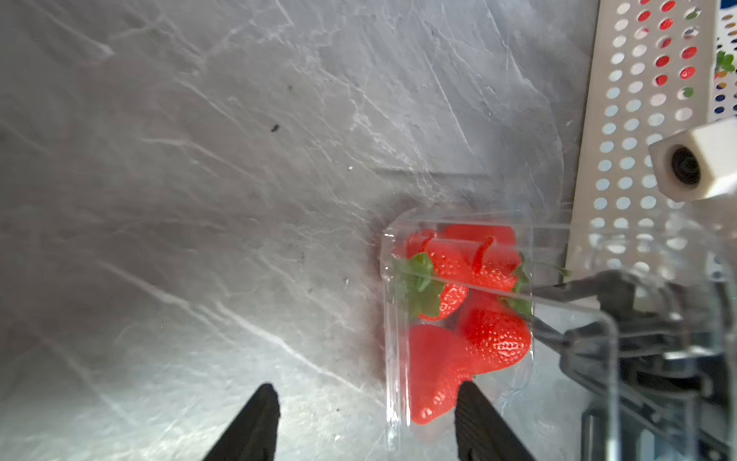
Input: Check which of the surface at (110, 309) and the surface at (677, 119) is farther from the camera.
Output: surface at (677, 119)
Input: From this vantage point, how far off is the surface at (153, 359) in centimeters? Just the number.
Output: 12.5
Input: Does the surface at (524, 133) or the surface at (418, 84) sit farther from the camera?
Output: surface at (524, 133)
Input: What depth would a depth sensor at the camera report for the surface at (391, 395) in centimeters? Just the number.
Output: 18.5
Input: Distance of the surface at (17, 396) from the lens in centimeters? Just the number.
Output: 10.6
